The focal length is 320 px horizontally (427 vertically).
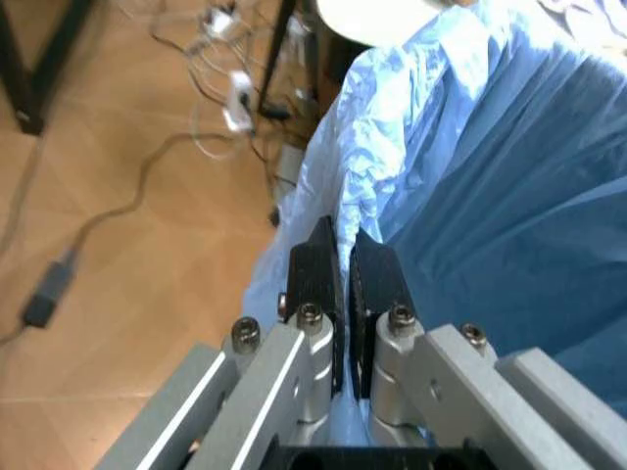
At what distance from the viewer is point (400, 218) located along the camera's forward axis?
0.184 meters

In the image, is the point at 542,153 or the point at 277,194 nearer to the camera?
the point at 542,153

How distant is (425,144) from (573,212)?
0.101m

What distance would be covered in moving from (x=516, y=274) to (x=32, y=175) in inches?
47.77

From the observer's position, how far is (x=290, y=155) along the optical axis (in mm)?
1222

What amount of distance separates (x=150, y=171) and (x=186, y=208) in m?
0.161

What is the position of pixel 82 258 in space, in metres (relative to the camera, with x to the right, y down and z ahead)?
(-0.634, 0.043, 0.863)

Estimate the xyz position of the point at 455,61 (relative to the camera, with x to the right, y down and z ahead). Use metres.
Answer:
(0.057, -0.053, 0.126)

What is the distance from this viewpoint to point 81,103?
43.09 inches

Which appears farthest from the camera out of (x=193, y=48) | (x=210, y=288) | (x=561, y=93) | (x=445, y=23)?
(x=193, y=48)

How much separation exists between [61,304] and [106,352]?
155 millimetres

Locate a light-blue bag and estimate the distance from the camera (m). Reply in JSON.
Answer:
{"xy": [490, 176], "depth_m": 0.181}

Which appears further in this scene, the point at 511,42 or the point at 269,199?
the point at 269,199

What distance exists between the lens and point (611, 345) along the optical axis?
188mm

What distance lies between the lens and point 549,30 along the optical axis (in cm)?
14.2

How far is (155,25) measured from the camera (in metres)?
1.401

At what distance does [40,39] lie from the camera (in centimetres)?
117.1

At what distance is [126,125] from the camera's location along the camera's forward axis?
111.0 centimetres
